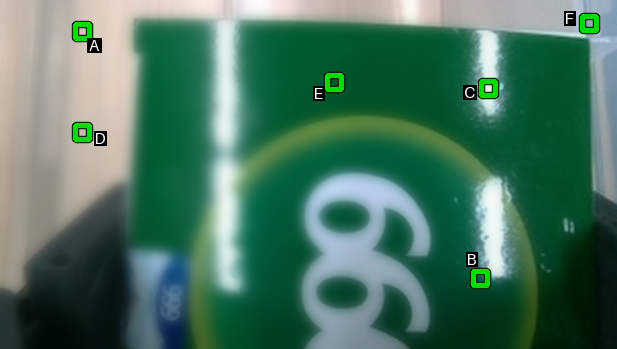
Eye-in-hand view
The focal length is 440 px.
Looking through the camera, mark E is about 7 cm away.
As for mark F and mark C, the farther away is mark F.
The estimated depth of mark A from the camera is 19 cm.
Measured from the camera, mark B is 7 cm away.
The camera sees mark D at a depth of 19 cm.
